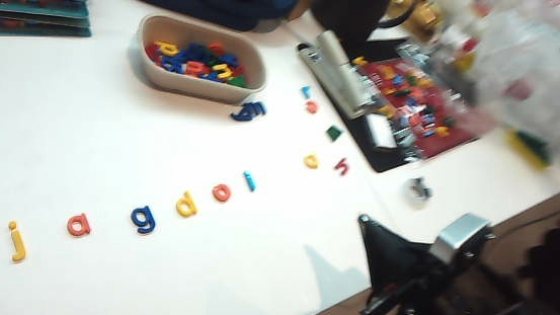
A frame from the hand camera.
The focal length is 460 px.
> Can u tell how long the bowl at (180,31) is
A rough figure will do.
Around 18 cm, longest side.
